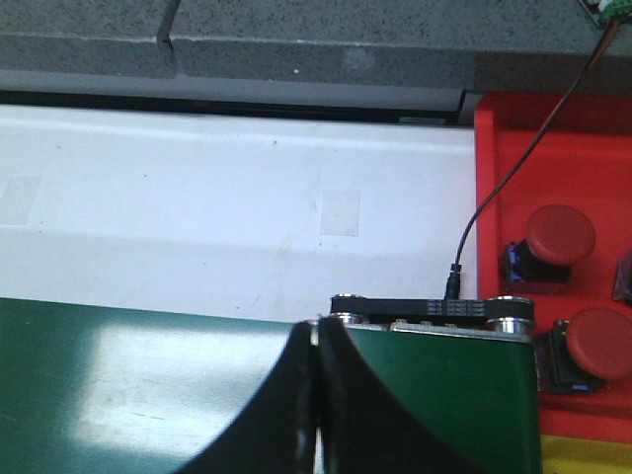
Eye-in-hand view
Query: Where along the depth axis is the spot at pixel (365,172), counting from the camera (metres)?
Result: 0.401 metres
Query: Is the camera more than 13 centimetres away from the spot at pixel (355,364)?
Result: No
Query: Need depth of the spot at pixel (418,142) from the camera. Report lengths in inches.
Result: 16.1 inches
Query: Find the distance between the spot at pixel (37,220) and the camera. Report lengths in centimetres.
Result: 40.9 centimetres
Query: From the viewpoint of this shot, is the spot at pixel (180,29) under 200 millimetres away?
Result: No
